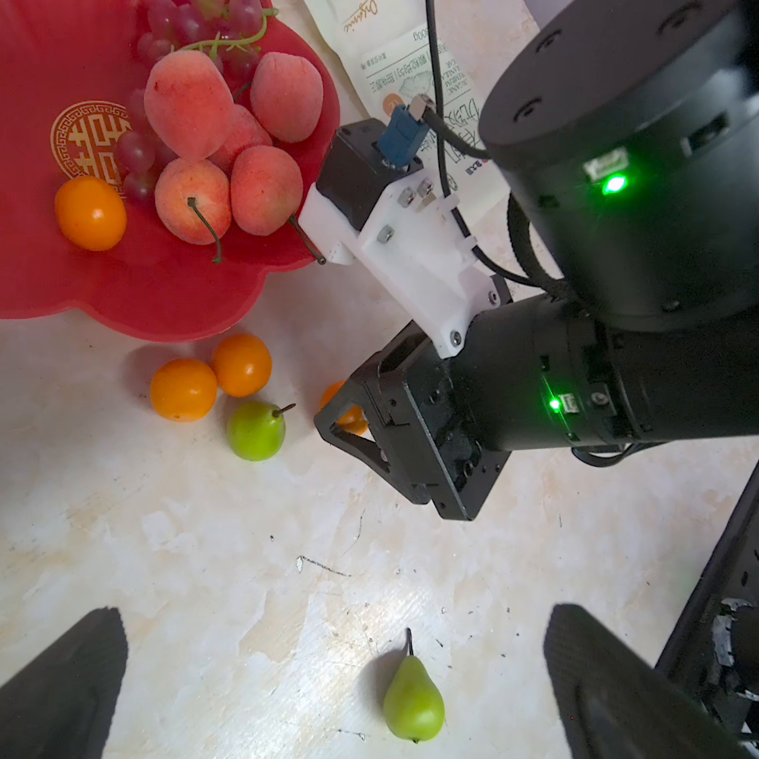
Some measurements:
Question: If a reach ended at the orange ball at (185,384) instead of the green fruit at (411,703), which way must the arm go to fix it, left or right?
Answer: Right.

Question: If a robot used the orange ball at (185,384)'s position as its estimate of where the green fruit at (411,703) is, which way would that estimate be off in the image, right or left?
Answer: Left.

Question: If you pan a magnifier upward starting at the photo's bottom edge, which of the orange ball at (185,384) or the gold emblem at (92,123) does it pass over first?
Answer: The orange ball.

